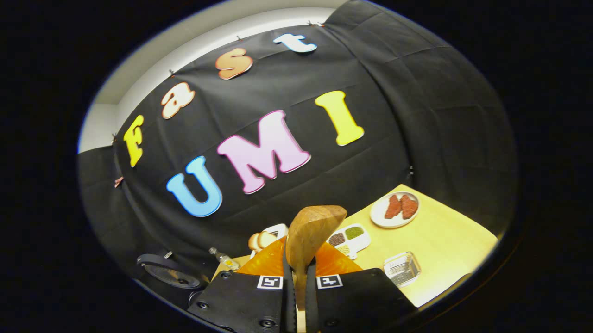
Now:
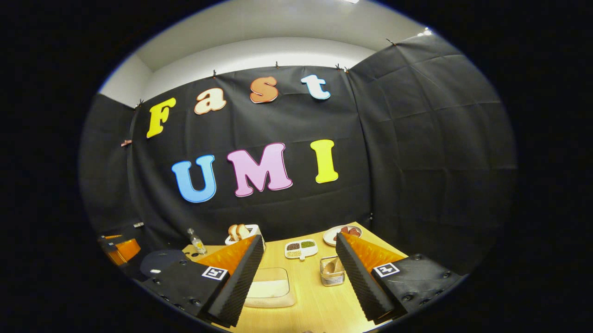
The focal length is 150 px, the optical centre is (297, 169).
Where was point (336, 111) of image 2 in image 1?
[330, 60]
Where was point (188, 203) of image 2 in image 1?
[200, 219]
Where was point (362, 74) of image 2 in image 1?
[340, 23]
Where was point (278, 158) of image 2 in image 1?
[280, 130]
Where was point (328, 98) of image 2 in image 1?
[314, 50]
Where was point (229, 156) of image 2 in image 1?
[219, 150]
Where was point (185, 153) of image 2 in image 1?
[173, 166]
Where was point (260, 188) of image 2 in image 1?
[272, 175]
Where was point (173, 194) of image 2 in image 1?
[181, 214]
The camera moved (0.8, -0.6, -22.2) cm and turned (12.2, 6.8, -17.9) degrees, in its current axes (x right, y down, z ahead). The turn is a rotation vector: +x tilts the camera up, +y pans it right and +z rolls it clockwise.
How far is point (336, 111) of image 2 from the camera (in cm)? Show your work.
Match in image 1: (330, 60)
Lens distortion: too large to triangulate
Estimated depth ≈ 105.6 cm
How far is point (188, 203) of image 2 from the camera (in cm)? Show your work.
Match in image 1: (200, 219)
Lens distortion: too large to triangulate
Estimated depth ≈ 73.1 cm
